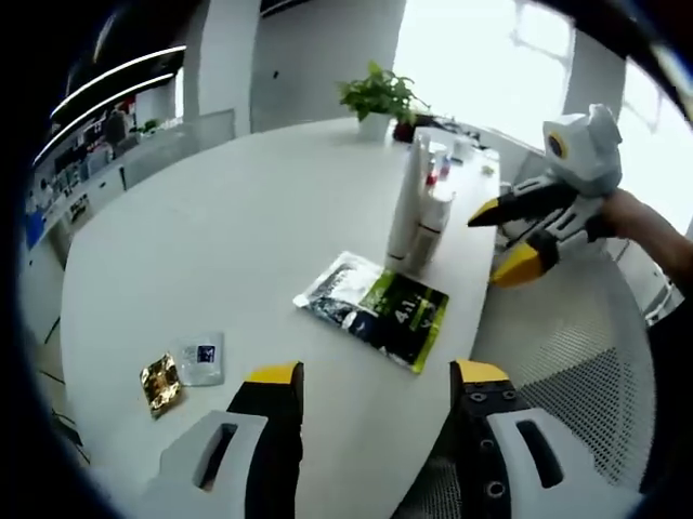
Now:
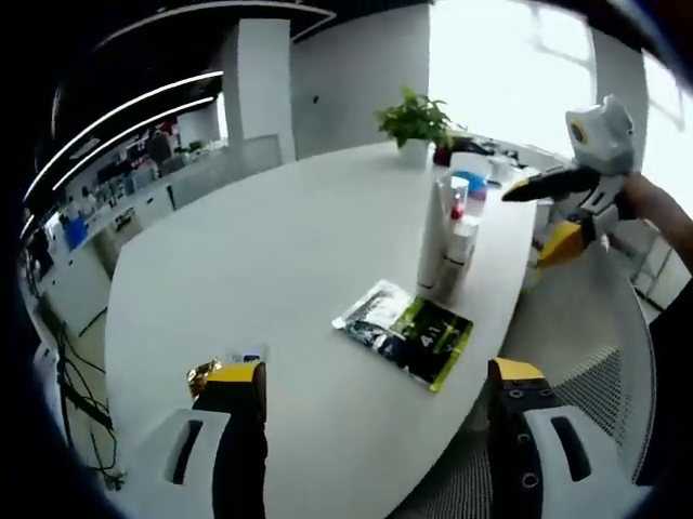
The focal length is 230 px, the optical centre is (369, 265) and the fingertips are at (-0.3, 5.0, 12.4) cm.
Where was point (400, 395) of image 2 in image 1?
[377, 378]
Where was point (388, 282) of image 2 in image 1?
[352, 254]
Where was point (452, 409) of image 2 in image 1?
[437, 392]
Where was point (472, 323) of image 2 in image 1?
[448, 297]
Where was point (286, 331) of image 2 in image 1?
[243, 314]
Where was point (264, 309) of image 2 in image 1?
[218, 291]
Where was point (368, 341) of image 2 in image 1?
[336, 319]
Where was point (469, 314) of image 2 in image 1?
[443, 286]
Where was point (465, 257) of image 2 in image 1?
[441, 225]
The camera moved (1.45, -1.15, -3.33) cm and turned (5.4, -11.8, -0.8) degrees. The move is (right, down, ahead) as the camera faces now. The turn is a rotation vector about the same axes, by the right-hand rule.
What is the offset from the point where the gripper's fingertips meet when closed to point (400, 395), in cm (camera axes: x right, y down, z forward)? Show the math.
In image 1: (377, 378)
Lens distortion: too large to triangulate
Depth ≈ 22.2 cm
Right of the camera ≈ 3.4 cm
Down from the camera ≈ 14.2 cm
From the fingertips = (right, down, depth) − fingertips = (3.4, 14.2, 22.2) − (-0.3, 5.0, 12.4) = (3.7, 9.2, 9.8) cm
Between the fingers? no
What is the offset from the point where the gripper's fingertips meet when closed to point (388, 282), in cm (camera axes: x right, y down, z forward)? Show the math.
In image 1: (352, 254)
Lens distortion: small
With the camera's turn undone = (352, 254) rotated by (-5.4, 11.8, 0.8) degrees = (400, 276)
Parallax in x = 400 − 388 = 12 px
Pixels from centre = 400 − 369 = 31 px
Depth = (focal length × move right − pixels from centre × move ahead) / parallax = (230 × 1.45 − 31 × (-3.33)) / 12 = (333.5 − (-103.23)) / 12 = 436.73 / 12 = 36.4 cm
Right of the camera = (x − centre x) × depth / focal length = (388 − 369) × 36.4 / 230 = 3.0 cm
Down from the camera = (y − centre y) × depth / focal length = (282 − 265) × 36.4 / 230 = 2.7 cm
From the fingertips = (right, down, depth) − fingertips = (3.0, 2.7, 36.4) − (-0.3, 5.0, 12.4) = (3.3, -2.3, 24.0) cm
Between the fingers? no
